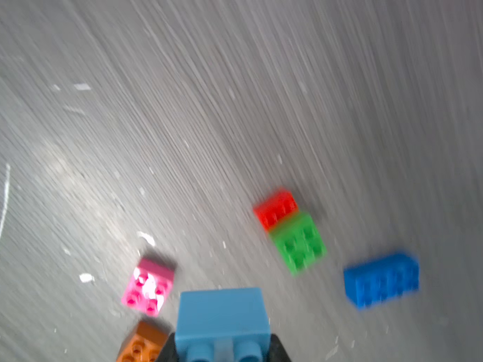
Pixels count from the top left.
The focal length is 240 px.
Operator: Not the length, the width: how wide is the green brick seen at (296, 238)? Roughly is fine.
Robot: About 3 cm
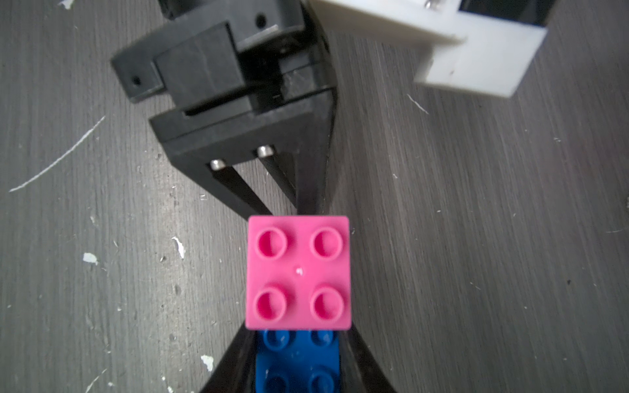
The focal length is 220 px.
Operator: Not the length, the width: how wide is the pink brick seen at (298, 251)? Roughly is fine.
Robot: About 3 cm
